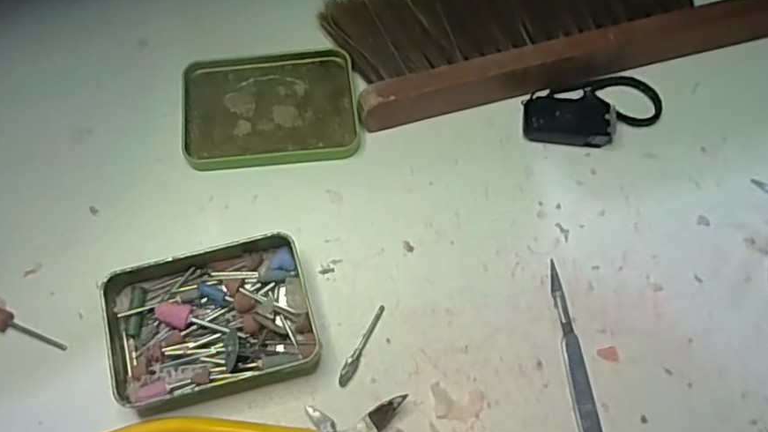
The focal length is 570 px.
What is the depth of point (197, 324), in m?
0.27
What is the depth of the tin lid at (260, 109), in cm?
32.7
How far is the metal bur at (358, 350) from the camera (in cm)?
27.8
